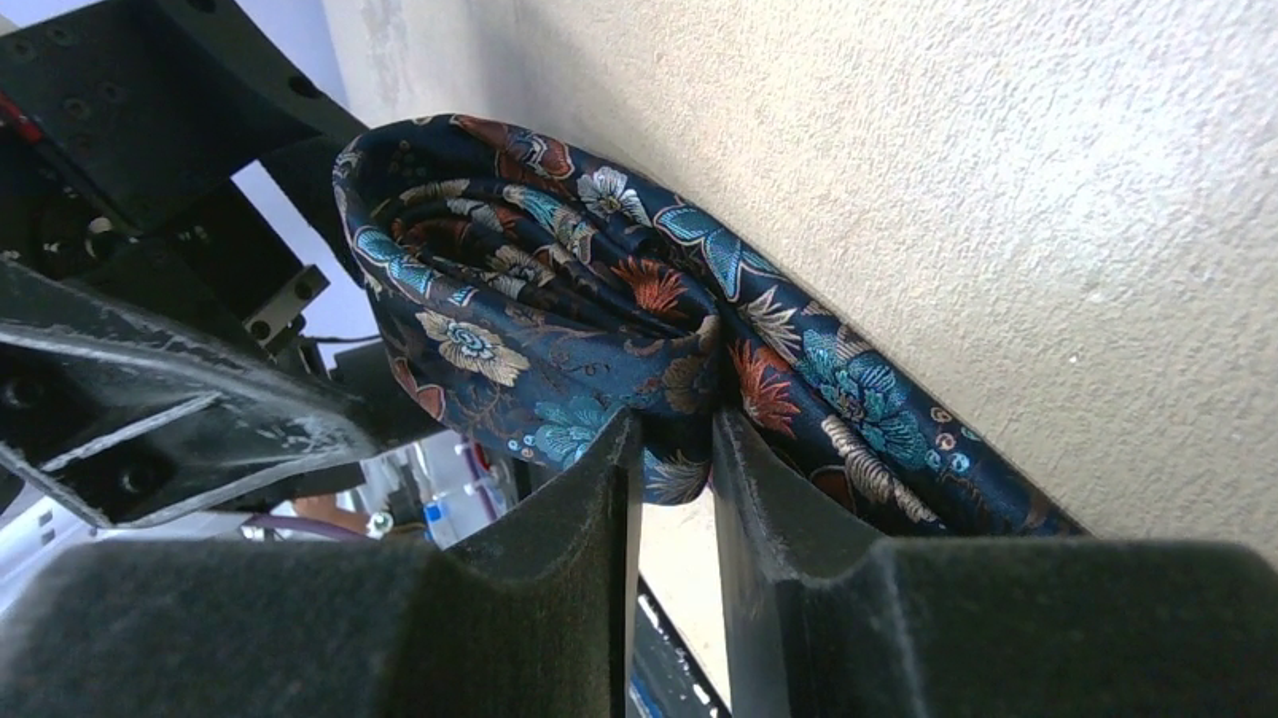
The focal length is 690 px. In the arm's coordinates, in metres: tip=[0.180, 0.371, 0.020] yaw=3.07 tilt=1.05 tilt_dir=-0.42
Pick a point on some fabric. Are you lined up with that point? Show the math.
Fabric: pixel (573, 303)
Where the gripper would land, going straight down: (731, 397)
Gap right in the image ≈ -0.022 m
Gap up in the image ≈ 0.022 m
Image right, in the arm's axes = (cos(yaw), sin(yaw)) = (cos(3.07), sin(3.07)) = (-0.997, 0.072)
Image up, in the arm's axes = (-sin(yaw), cos(yaw)) = (-0.072, -0.997)
Move = gap right * image right + gap up * image up = -0.022 * (-0.997, 0.072) + 0.022 * (-0.072, -0.997) = (0.020, -0.024) m
Goal = tip + move = (0.180, 0.371) + (0.020, -0.024) = (0.200, 0.347) m
Length of the move = sqrt(0.020^2 + (-0.024)^2) = 0.031 m
Lined up (within 0.02 m)? 0.031 >= 0.02, so no
